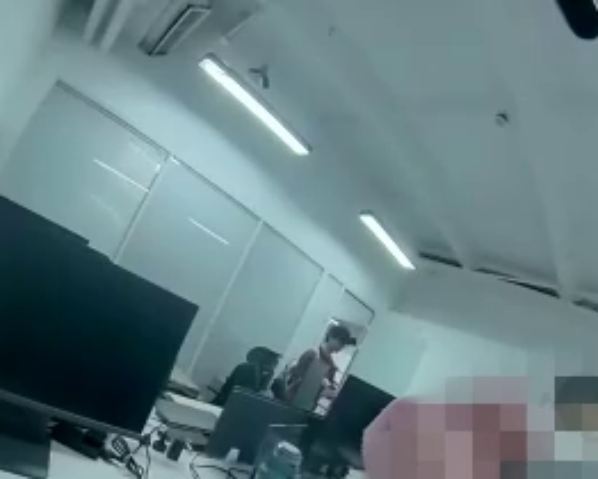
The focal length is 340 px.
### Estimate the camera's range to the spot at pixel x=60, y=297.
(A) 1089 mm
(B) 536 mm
B

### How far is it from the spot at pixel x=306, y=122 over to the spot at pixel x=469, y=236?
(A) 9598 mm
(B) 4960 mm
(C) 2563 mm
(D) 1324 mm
C

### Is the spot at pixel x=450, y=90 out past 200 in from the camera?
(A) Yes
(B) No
B

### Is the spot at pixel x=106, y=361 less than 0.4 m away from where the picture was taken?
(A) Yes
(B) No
B

